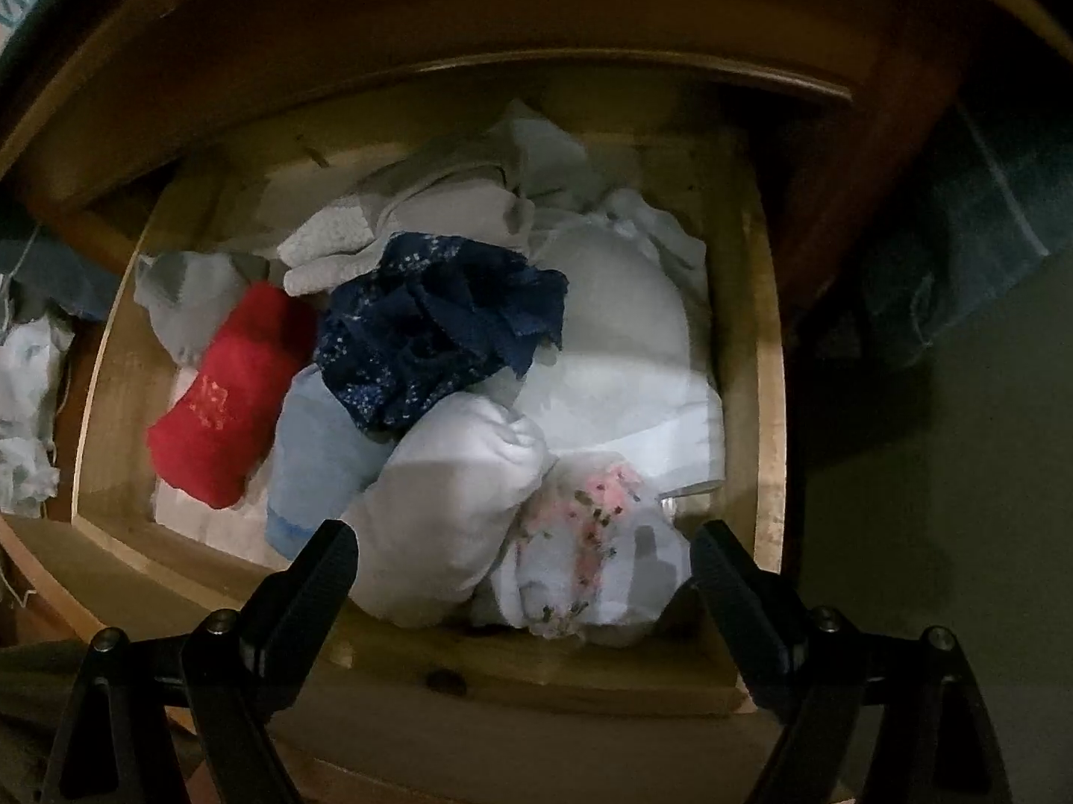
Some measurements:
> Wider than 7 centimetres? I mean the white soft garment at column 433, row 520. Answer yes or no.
No
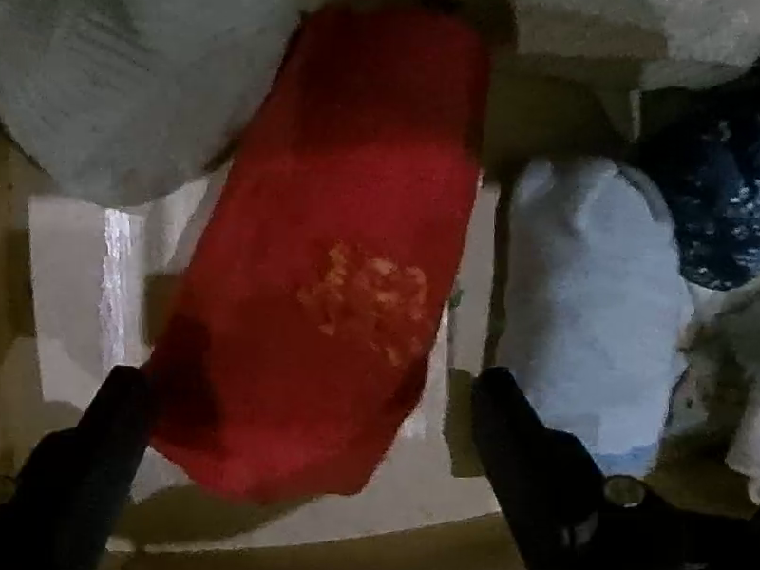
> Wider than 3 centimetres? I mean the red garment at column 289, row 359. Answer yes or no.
Yes
